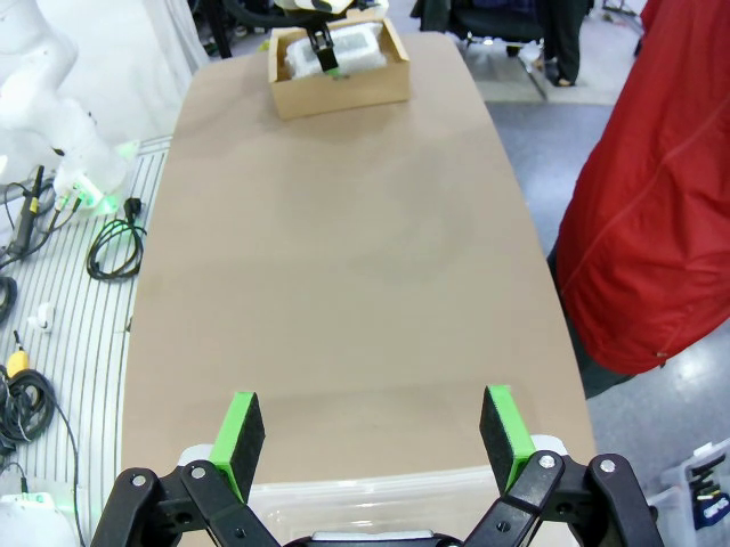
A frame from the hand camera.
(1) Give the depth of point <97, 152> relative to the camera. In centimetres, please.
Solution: 76.7 centimetres or so.
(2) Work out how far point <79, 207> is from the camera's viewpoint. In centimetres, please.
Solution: Close to 81.7 centimetres.
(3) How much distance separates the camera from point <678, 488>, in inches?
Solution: Roughly 38.5 inches from the viewpoint.
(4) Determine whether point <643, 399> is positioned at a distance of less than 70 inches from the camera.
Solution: yes
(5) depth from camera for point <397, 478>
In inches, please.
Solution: It's roughly 14.0 inches from the lens.
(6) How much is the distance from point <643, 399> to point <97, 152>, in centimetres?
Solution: Roughly 188.4 centimetres in a straight line.
